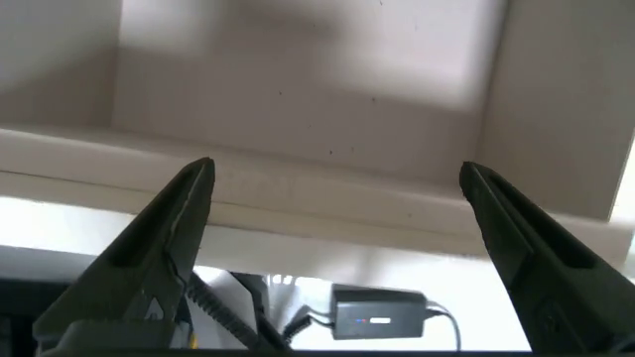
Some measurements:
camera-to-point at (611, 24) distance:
0.18 m
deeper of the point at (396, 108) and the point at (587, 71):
the point at (396, 108)
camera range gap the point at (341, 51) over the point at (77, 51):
0.06 m
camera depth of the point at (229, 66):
0.26 m
